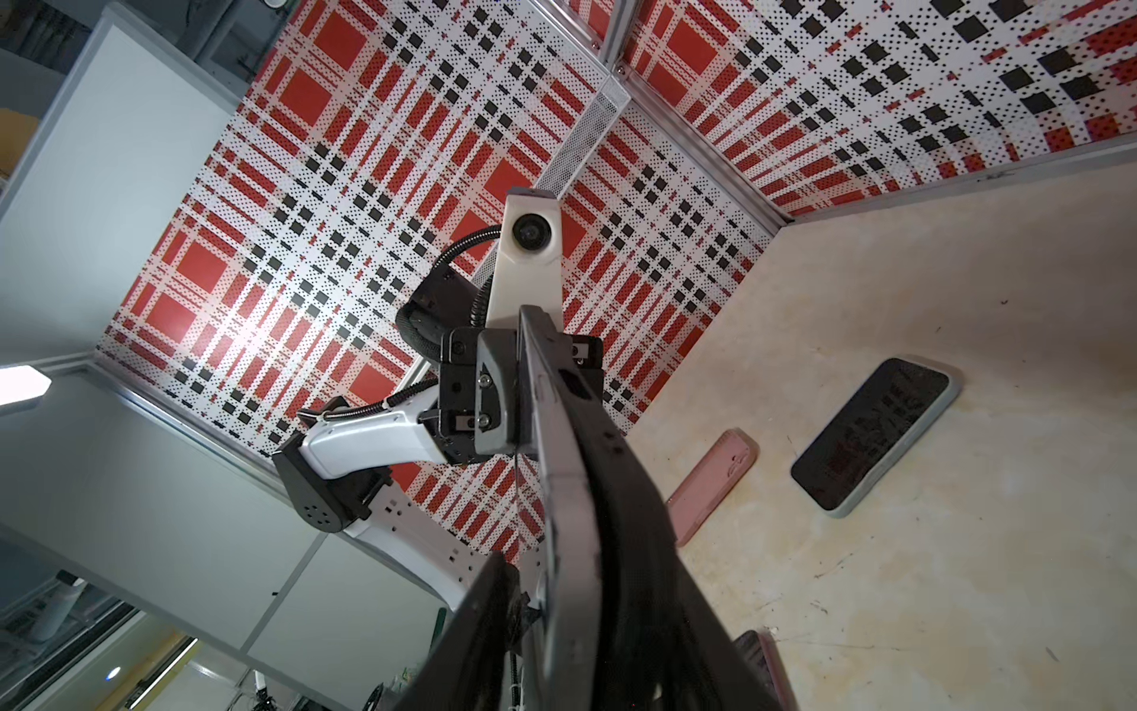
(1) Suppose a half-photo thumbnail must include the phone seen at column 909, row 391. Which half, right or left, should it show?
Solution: right
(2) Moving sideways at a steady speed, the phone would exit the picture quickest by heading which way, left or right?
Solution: right
